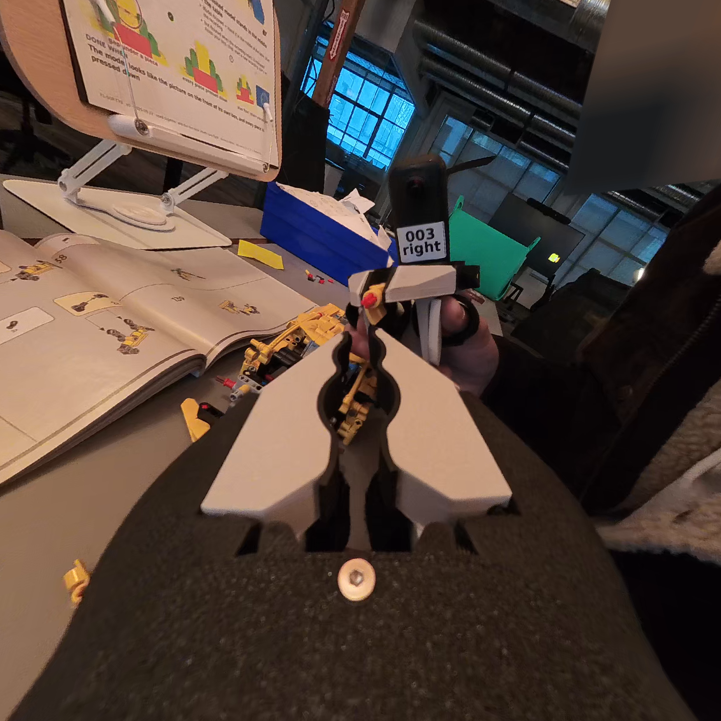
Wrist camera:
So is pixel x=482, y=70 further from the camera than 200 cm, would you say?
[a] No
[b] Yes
[b]
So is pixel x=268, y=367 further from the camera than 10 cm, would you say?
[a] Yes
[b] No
[a]
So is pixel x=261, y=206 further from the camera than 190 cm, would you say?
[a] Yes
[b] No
[b]
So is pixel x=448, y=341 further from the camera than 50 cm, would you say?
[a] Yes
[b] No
[b]
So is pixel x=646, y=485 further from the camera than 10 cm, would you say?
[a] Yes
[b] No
[a]
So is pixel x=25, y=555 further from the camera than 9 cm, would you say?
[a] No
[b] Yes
[b]
